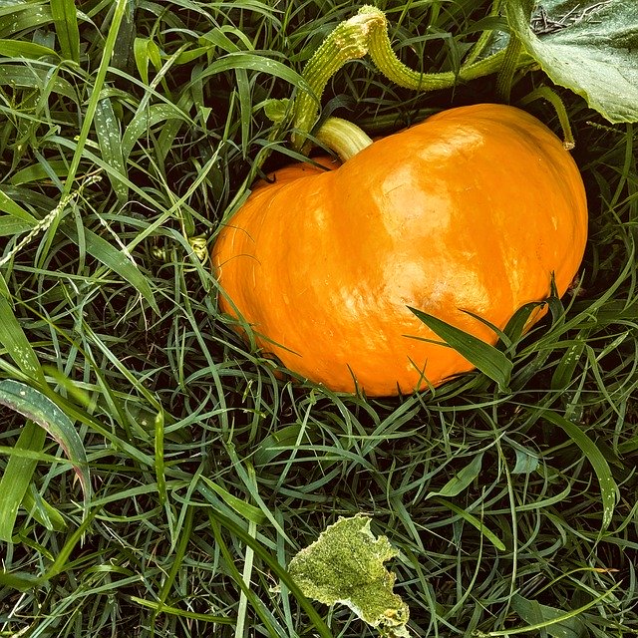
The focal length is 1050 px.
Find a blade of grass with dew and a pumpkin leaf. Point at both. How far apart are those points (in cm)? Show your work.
Blade of grass with dew: at (594, 462), depth ≈ 75.8 cm
Pumpkin leaf: at (352, 574), depth ≈ 73.3 cm
Offset across the image ≈ 19.2 cm
Depth offset = 75.8 − 73.3 = 2.5 cm
Total distance = √(offset across the image² + depth offset²) = √(19.2² + 2.5²) = 19.4 cm
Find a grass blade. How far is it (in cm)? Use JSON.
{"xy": [472, 349], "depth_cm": 71.4}
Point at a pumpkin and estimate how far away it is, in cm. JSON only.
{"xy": [404, 247], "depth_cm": 70.1}
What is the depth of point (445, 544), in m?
0.816
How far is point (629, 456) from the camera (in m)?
0.827
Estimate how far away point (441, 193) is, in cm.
70.2
